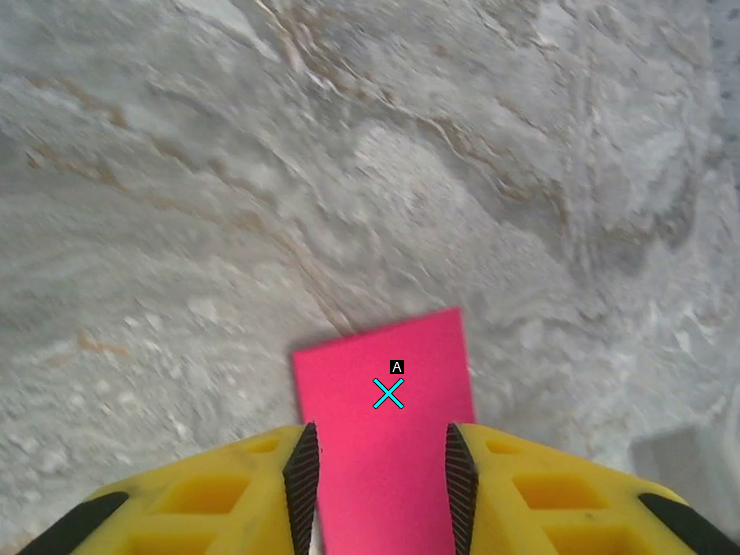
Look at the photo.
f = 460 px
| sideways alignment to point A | 0.3 centimeters right. |
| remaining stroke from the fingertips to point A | 8.6 centimeters. |
